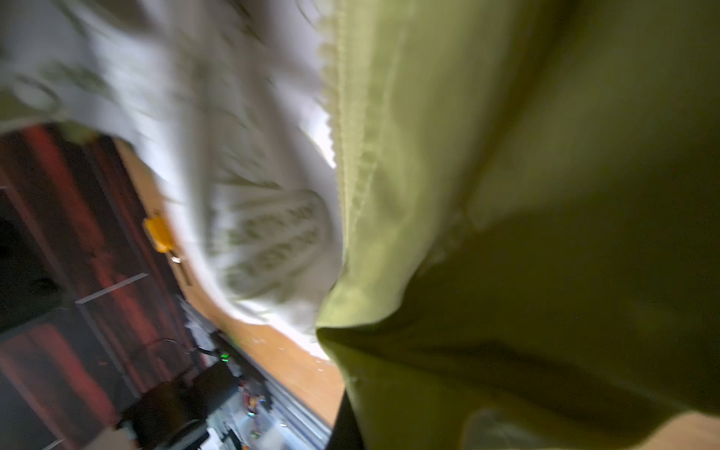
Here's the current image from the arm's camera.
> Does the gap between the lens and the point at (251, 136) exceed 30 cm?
No.
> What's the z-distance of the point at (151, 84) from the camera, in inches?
3.8 in.
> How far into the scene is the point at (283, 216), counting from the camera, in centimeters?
12.4 cm.
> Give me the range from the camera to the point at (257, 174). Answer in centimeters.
11.9 cm.
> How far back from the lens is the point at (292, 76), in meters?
0.127 m.
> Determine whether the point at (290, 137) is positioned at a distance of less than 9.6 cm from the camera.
No.
